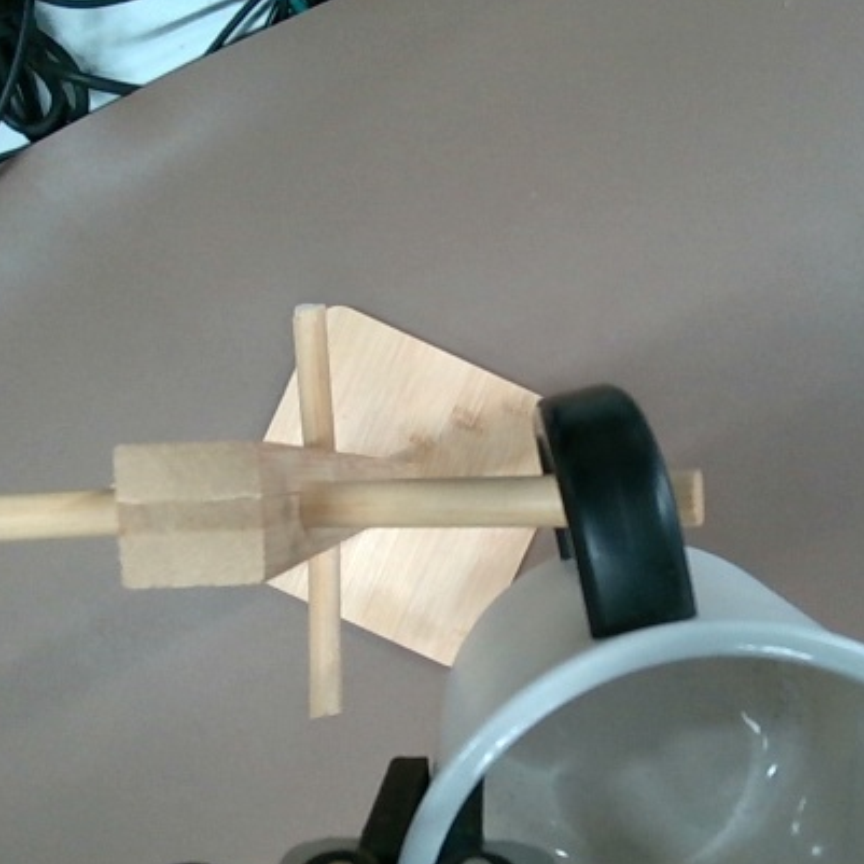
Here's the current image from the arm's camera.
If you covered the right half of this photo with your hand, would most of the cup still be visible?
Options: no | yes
no

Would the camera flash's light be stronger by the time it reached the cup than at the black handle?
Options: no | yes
no

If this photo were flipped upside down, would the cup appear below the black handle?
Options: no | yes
no

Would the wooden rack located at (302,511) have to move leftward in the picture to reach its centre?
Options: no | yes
no

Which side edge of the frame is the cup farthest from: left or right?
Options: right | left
left

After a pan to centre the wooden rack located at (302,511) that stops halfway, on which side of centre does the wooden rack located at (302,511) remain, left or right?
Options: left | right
left

